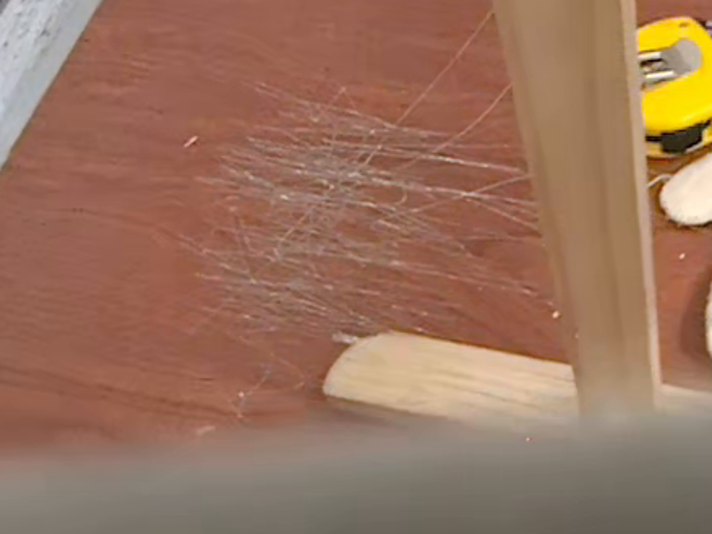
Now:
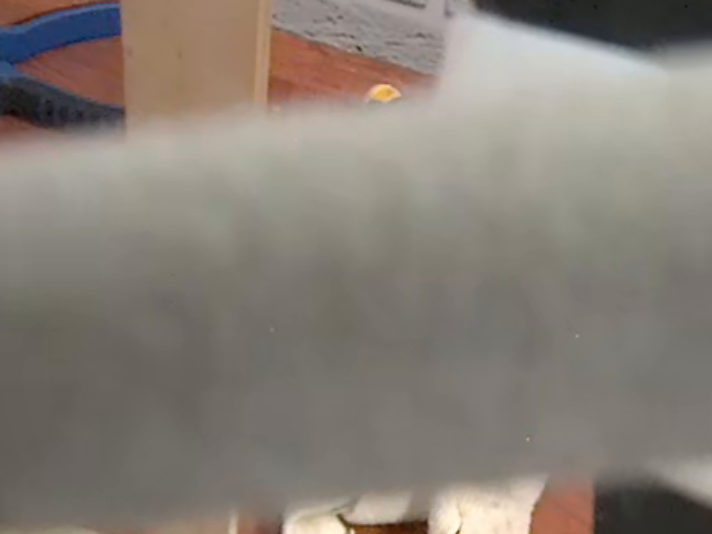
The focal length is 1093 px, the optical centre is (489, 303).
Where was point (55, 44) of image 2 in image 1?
out of view
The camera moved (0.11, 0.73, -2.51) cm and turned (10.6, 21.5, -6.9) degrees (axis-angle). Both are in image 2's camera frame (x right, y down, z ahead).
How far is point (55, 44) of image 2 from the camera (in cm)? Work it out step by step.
In image 1: out of view, so can't triangulate
Estimated depth: about 59.3 cm
